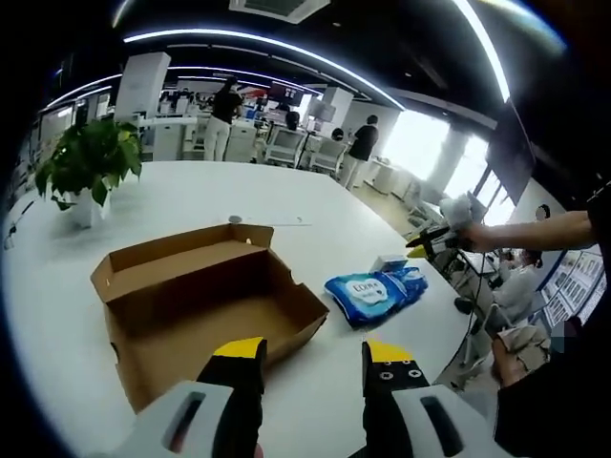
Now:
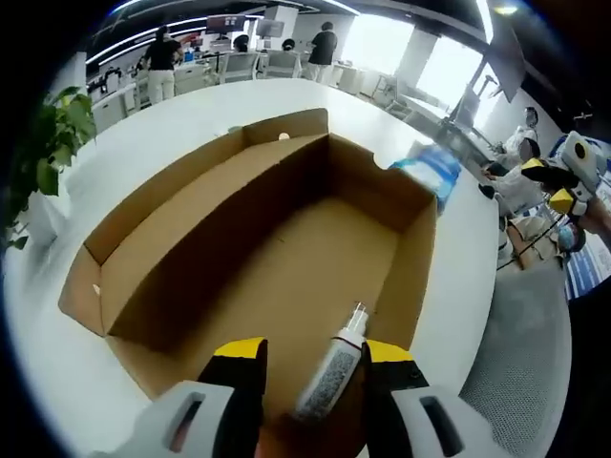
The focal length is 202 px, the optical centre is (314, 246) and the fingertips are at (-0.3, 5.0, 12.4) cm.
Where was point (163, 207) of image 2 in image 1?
[157, 261]
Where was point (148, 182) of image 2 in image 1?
[154, 241]
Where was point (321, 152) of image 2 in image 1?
[261, 261]
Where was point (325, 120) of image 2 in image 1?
[269, 238]
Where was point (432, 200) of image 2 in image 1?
[324, 314]
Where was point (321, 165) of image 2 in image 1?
[262, 270]
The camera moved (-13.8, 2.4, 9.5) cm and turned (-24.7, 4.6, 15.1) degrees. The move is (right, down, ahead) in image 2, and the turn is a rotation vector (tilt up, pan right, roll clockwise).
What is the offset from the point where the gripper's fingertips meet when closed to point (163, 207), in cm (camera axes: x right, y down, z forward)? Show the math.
In image 1: (157, 261)
Lens distortion: too large to triangulate
Depth ~ 18.3 cm
Right of the camera ~ -17.6 cm
Down from the camera ~ -4.6 cm
From the fingertips = (right, down, depth) - fingertips = (-17.6, -4.6, 18.3) - (-0.3, 5.0, 12.4) = (-17.3, -9.6, 5.9) cm
Between the fingers? no
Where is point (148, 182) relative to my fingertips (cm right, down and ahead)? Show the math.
In image 1: (154, 241)
Lens distortion: too large to triangulate
Depth ~ 17.1 cm
Right of the camera ~ -20.0 cm
Down from the camera ~ -7.8 cm
From the fingertips = (right, down, depth) - fingertips = (-20.0, -7.8, 17.1) - (-0.3, 5.0, 12.4) = (-19.7, -12.8, 4.7) cm
Between the fingers? no
